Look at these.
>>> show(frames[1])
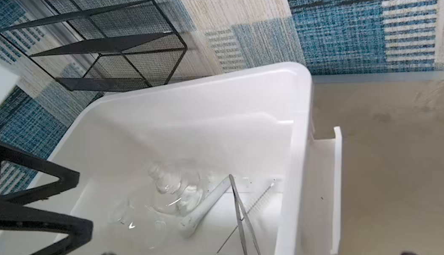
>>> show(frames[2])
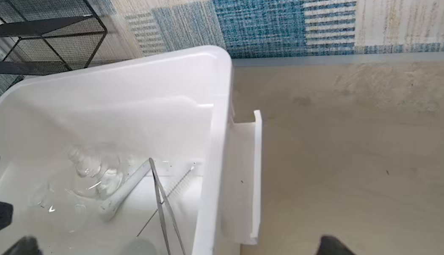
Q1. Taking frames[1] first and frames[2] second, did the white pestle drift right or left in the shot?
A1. Left.

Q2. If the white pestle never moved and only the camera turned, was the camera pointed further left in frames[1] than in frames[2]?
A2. Yes.

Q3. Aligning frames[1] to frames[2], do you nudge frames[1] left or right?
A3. Left.

